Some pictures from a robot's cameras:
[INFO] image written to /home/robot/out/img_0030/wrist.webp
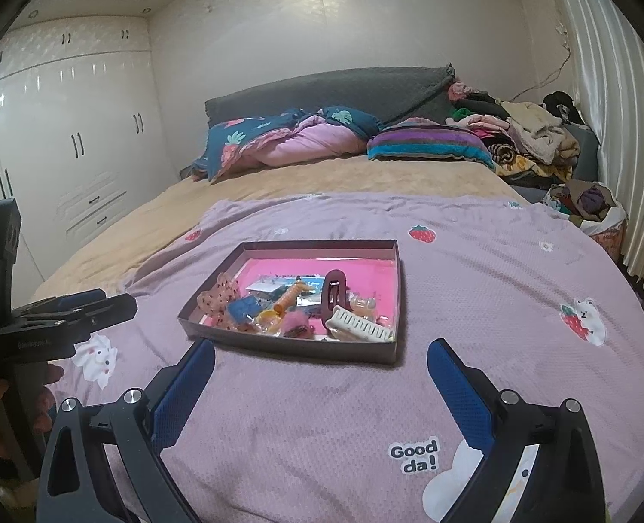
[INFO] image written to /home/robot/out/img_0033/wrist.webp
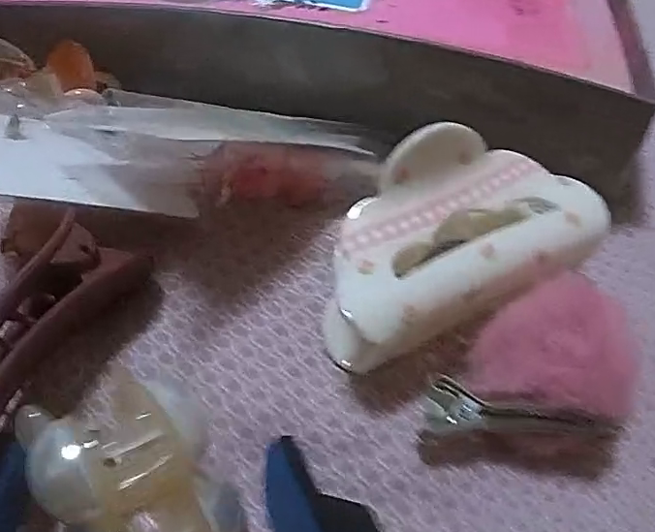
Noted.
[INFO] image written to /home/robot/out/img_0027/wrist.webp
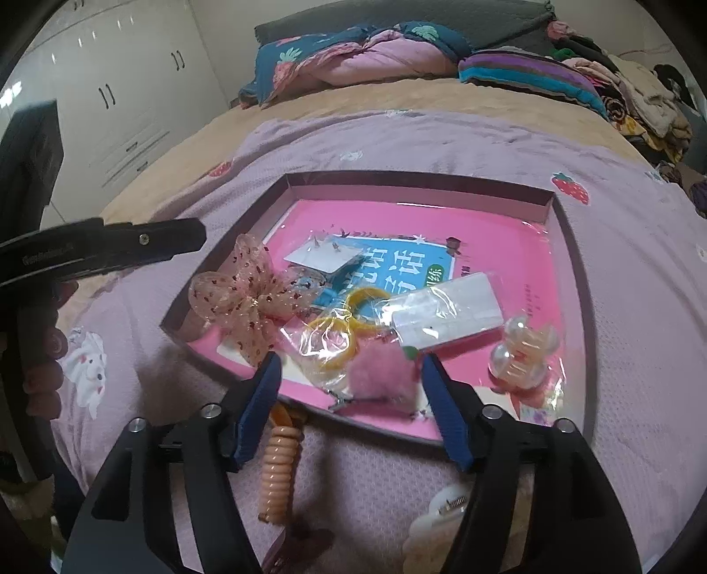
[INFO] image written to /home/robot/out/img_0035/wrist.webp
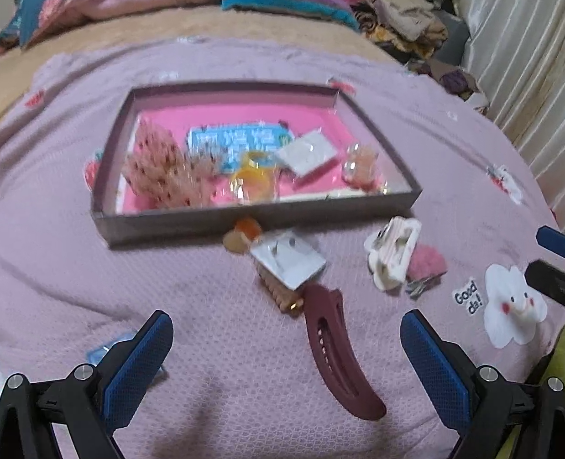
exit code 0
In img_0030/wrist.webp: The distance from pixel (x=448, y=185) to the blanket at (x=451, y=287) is 0.574 m.
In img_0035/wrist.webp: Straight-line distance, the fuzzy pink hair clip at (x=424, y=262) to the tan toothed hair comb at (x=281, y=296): 0.133 m.
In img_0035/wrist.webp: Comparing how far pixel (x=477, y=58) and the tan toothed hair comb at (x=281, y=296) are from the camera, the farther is pixel (x=477, y=58).
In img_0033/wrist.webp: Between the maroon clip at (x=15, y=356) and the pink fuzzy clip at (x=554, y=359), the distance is 0.112 m.
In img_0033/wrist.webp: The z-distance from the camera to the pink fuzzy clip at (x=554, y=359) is 0.118 m.
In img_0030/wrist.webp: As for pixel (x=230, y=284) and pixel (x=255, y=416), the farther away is pixel (x=230, y=284).
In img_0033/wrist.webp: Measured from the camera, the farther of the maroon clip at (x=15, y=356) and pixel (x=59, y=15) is pixel (x=59, y=15).
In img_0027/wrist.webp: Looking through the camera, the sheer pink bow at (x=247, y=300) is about 0.192 m away.
